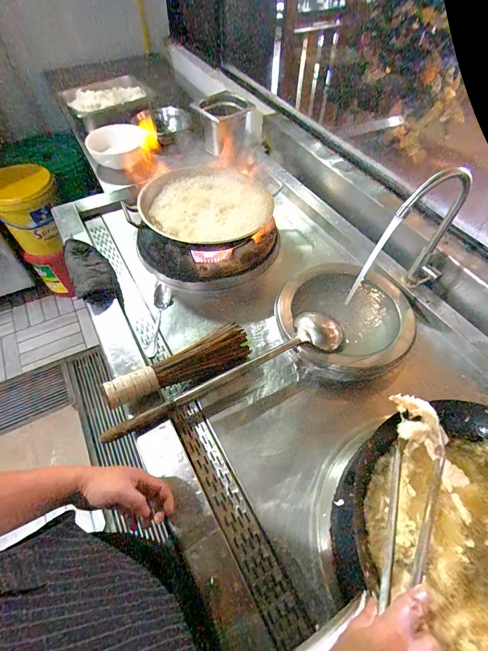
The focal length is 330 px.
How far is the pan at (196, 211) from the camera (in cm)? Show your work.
Edges: (136, 204), (273, 212)
Real size across the view ≈ 37.2 cm
Size in pixels = √((273 − 136)² + (212 − 204)²) = 137 px
Depth = focal length × real size ÷ size in pixels = 330 × 37.2 ÷ 137 = 89.6 cm
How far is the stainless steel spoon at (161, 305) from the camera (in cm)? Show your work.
Edges: (164, 283), (151, 359)
Real size across the view ≈ 18.1 cm
Size in pixels = √((164 − 151)² + (359 − 283)²) = 77 px
Depth = focal length × real size ÷ size in pixels = 330 × 18.1 ÷ 77 = 77.6 cm
